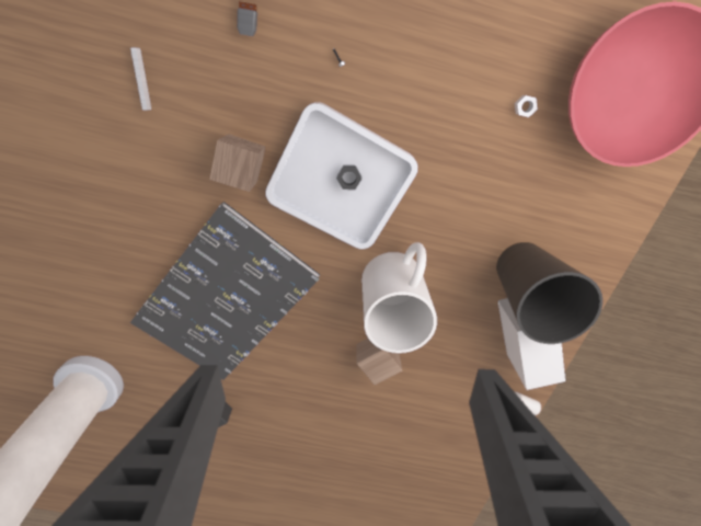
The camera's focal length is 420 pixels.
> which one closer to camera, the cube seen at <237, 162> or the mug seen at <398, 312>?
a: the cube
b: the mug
a
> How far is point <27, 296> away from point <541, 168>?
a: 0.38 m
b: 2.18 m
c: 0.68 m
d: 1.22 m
c
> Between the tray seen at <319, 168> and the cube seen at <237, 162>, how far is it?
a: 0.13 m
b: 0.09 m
b
